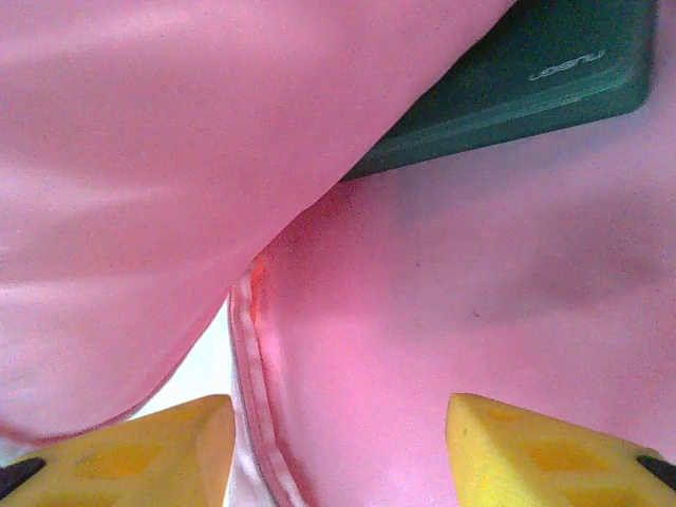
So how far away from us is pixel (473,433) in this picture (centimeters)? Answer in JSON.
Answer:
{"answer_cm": 7.8}
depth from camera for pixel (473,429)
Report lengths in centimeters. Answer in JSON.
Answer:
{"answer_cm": 7.8}
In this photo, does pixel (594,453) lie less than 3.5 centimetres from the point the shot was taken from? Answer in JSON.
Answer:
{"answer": false}
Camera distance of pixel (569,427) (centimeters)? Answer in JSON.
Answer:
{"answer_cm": 7.3}
